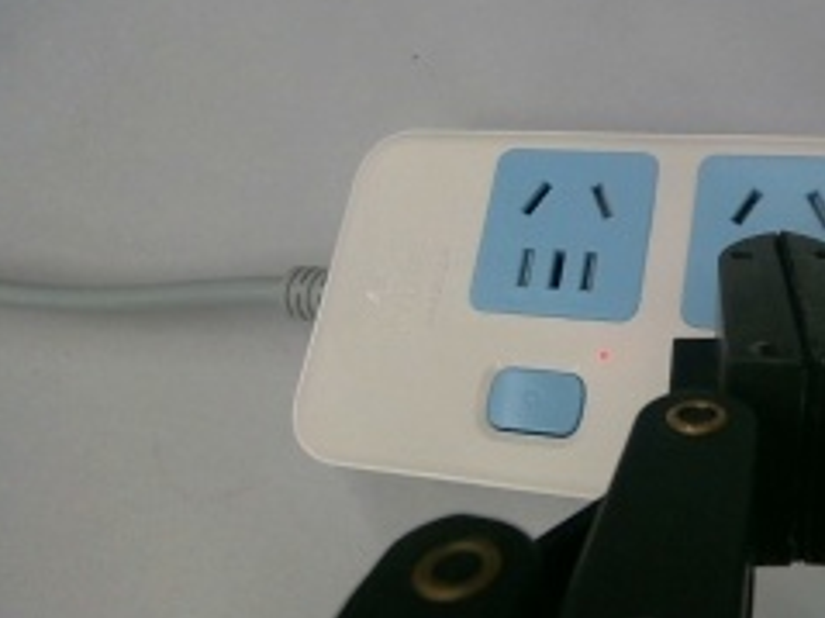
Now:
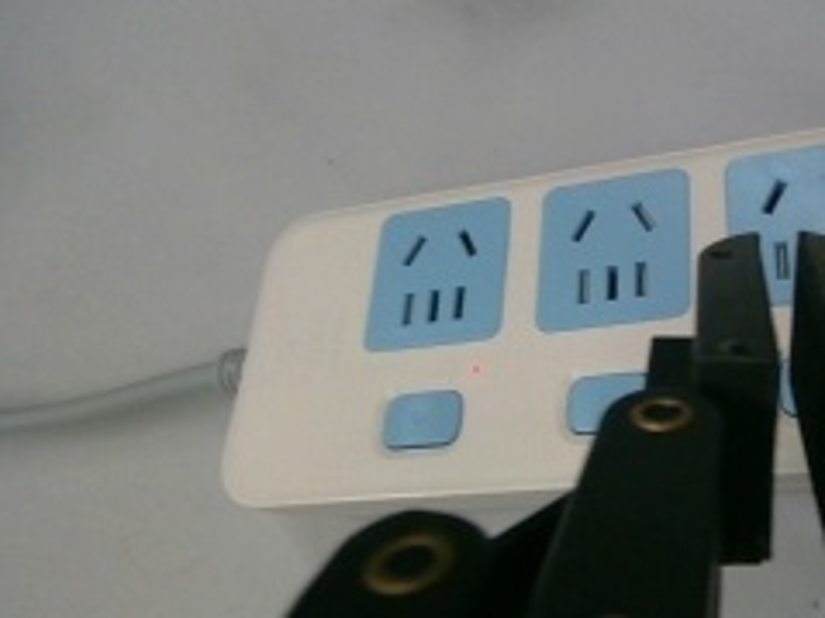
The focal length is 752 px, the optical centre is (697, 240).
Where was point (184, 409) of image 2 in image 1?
[231, 315]
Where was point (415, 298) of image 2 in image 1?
[535, 256]
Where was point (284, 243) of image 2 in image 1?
[378, 159]
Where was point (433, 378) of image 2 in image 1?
[551, 355]
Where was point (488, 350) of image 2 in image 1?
[620, 334]
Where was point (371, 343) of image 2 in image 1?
[478, 300]
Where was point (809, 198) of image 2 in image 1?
out of view
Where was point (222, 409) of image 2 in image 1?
[282, 330]
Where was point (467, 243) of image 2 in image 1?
[602, 201]
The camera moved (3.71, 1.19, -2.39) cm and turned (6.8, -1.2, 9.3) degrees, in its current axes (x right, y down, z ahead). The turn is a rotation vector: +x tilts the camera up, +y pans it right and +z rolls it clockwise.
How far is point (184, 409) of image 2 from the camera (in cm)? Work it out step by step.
Same point in image 1: (231, 315)
Lens distortion: small
Corrected for the turn = (231, 315) rotated by (-6.8, 1.2, -9.3) degrees = (267, 479)
Shift in x = 267 - 184 = 83 px
Pixels from centre = 267 - 697 = -430 px
Depth = (focal length · move right - pixels from centre · move ahead) / shift = (752 · 3.71 - (-430) · (-2.39)) / 83 = (2789.92 - 1027.7) / 83 = 1762.22 / 83 = 21.2 cm
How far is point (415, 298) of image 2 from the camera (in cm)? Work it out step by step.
Same point in image 1: (535, 256)
Lens distortion: small
Corrected for the turn = (535, 256) rotated by (-6.8, 1.2, -9.3) degrees = (562, 370)
Shift in x = 562 - 415 = 147 px
Pixels from centre = 562 - 697 = -135 px
Depth = (focal length · move right - pixels from centre · move ahead) / shift = (752 · 3.71 - (-135) · (-2.39)) / 147 = (2789.92 - 322.65) / 147 = 2467.27 / 147 = 16.8 cm
